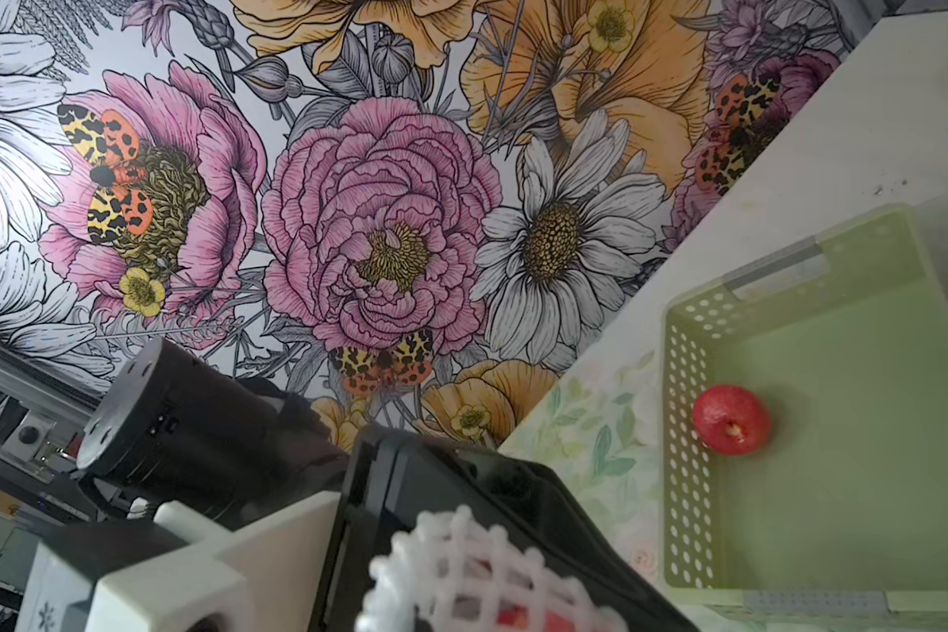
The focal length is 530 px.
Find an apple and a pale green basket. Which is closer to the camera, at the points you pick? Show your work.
Apple: at (732, 420), depth: about 47.7 cm
Pale green basket: at (865, 526), depth: about 40.3 cm
Depths: 40.3 < 47.7
Closer: pale green basket
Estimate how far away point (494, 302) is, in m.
0.77
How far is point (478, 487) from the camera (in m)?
0.16
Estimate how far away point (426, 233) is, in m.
0.72
